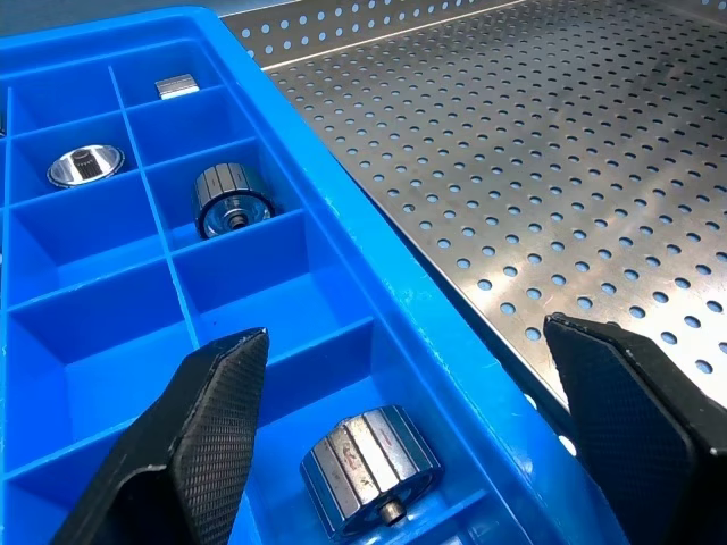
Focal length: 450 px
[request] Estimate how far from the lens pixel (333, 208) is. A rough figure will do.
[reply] around 14 centimeters
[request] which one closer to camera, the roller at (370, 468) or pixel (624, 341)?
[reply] pixel (624, 341)
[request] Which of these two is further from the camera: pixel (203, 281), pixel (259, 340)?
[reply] pixel (203, 281)
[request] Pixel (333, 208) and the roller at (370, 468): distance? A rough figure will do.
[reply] around 8 centimeters
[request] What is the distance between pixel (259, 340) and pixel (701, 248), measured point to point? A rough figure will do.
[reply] around 23 centimeters
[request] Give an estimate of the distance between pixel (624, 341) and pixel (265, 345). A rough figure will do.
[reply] around 7 centimeters
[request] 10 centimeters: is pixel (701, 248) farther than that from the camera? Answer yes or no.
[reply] yes
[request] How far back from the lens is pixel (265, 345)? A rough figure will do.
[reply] around 11 centimeters
